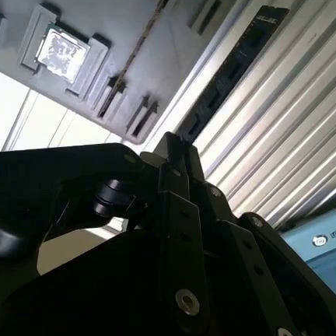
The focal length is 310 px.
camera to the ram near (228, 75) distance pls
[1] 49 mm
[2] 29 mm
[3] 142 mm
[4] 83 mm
[3]
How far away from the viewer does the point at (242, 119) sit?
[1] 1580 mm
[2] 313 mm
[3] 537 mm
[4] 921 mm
[2]
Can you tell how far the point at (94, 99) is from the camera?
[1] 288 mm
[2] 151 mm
[1]
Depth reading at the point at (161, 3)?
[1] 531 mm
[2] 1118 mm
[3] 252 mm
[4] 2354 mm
[3]
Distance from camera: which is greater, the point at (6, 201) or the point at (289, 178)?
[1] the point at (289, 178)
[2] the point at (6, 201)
[1]
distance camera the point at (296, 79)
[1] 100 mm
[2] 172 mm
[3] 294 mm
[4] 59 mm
[3]
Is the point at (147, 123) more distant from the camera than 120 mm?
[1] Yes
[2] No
[1]
